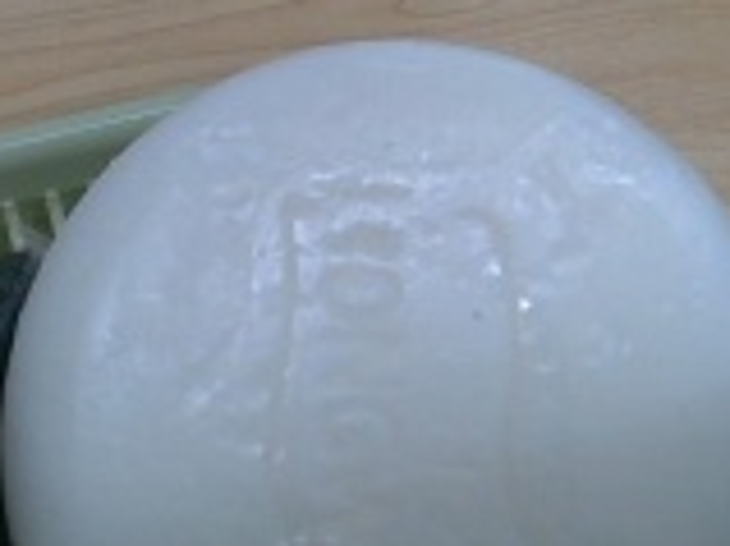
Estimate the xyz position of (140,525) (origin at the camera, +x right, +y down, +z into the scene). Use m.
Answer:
(-0.016, 0.018, 0.069)

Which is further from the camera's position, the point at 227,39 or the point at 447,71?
the point at 227,39

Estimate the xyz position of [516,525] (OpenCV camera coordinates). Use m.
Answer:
(0.010, 0.017, 0.070)

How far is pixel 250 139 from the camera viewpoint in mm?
80

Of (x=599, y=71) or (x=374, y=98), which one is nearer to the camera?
(x=374, y=98)

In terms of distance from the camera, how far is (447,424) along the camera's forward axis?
0.071 metres

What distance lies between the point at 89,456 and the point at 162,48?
0.594ft

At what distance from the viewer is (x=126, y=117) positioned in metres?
0.192

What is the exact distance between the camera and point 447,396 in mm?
71

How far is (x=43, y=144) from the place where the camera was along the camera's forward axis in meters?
0.188

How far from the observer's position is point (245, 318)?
72mm

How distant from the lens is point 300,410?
0.070m

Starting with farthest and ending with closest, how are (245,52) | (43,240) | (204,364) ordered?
1. (245,52)
2. (43,240)
3. (204,364)

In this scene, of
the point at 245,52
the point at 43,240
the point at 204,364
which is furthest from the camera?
the point at 245,52

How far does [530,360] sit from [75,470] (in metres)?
0.034

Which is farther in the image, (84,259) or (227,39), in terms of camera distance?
(227,39)

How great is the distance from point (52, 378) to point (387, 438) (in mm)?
25

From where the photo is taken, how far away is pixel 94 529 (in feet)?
0.228

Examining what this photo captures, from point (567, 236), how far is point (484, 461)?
0.060ft

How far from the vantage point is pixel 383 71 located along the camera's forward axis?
84 mm

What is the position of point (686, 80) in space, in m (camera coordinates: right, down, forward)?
(0.079, -0.048, 0.254)
